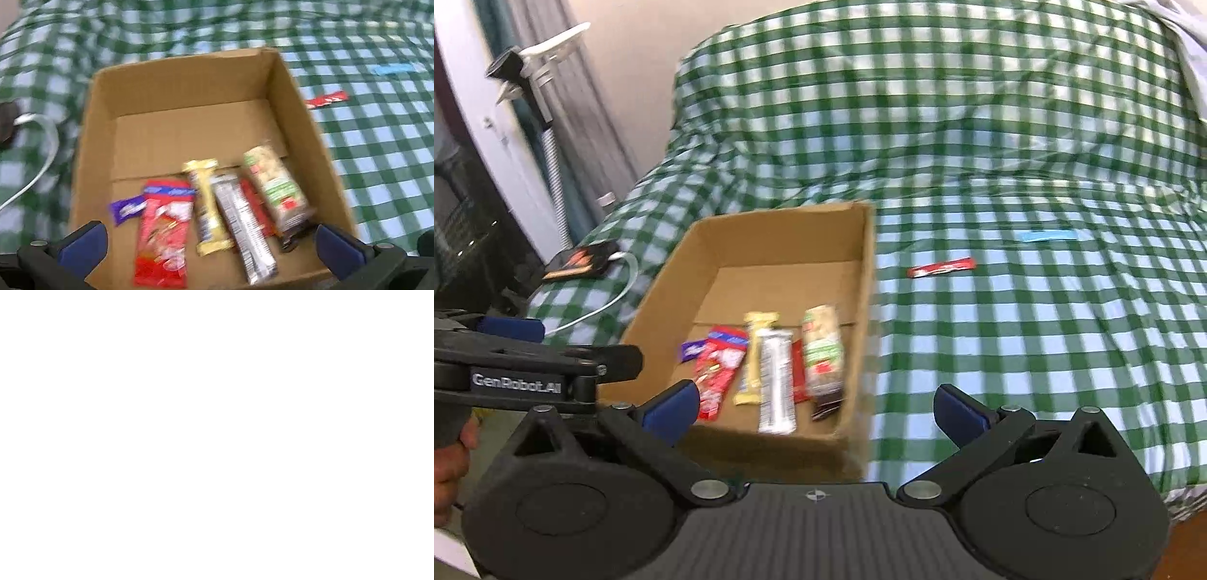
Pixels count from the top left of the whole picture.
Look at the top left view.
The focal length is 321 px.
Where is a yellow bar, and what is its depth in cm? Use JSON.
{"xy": [208, 206], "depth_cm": 38.2}
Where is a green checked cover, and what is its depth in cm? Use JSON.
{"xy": [396, 139], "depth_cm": 49.7}
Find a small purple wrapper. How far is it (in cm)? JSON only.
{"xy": [126, 208], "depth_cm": 40.3}
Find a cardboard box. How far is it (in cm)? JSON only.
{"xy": [180, 135], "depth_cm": 50.0}
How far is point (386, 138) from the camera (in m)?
0.501
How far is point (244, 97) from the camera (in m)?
0.533
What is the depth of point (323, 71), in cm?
61.2
